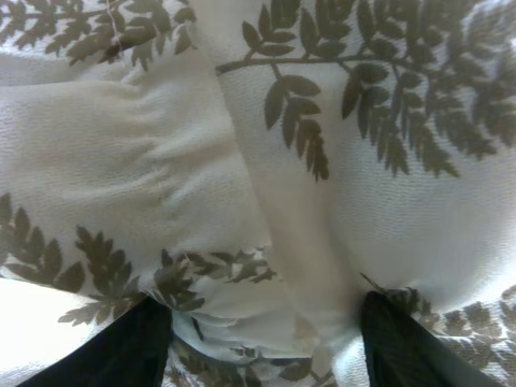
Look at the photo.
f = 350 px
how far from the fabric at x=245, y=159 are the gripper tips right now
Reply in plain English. From the fingertips, the distance to the fabric at x=245, y=159 comes to 4.5 centimeters.
